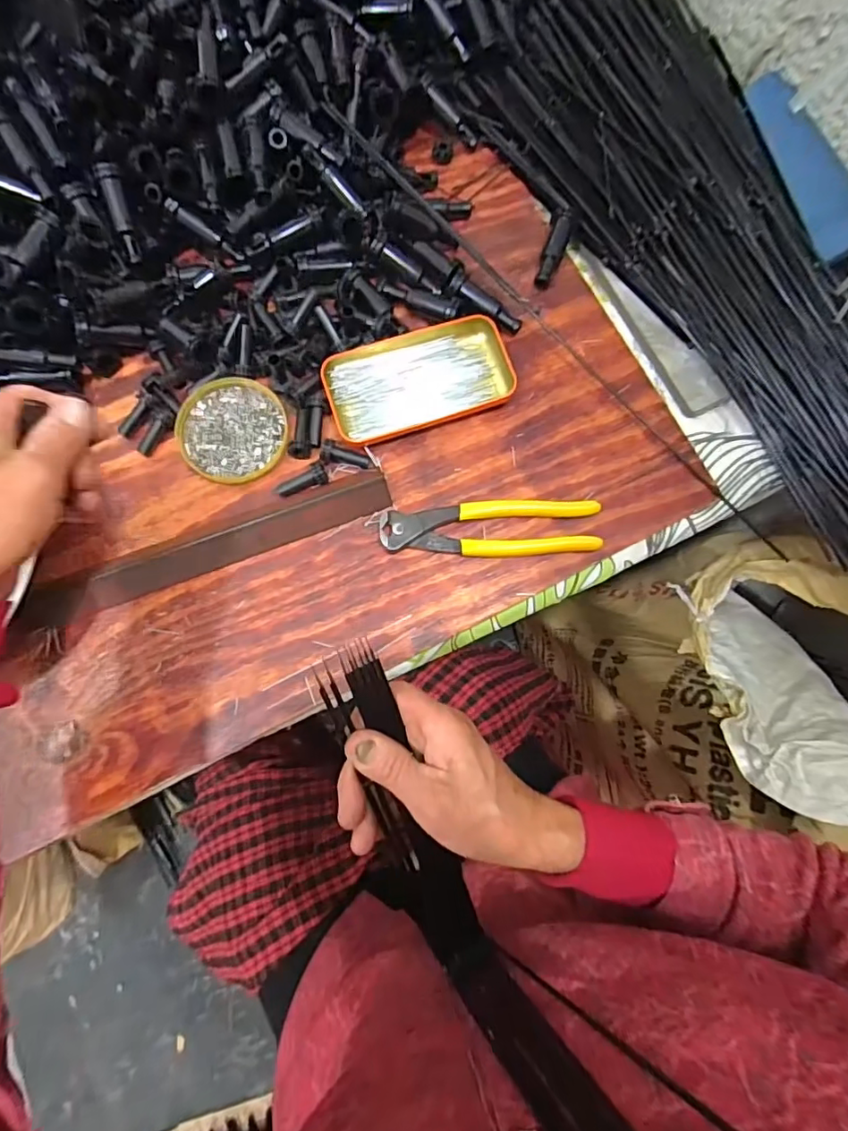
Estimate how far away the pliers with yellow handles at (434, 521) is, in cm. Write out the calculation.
Opposite edges: (379, 540), (602, 540)
True size ≈ 16.6 cm
Apparent size = 602 - 379 = 223 px
Focal length ≈ 550 px
Distance from the camera = focal length × true size / apparent size = 550 × 16.6 / 223 = 40.9 cm
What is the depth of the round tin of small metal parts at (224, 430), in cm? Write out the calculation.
Opposite edges: (174, 430), (289, 430)
True size ≈ 8.8 cm
Apparent size = 289 - 174 = 115 px
Distance from the camera = focal length × true size / apparent size = 550 × 8.8 / 115 = 42.1 cm
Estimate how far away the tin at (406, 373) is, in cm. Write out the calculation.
Opposite edges: (330, 411), (509, 356)
True size ≈ 14.7 cm
Apparent size = √((509 - 330)² + (411 - 356)²) = 187 px
Distance from the camera = focal length × true size / apparent size = 550 × 14.7 / 187 = 43.2 cm
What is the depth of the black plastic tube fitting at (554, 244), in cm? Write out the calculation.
Opposite edges: (567, 209), (543, 289)
True size ≈ 7.1 cm
Apparent size = √((567 - 543)² + (289 - 209)²) = 84 px
Distance from the camera = focal length × true size / apparent size = 550 × 7.1 / 84 = 46.5 cm
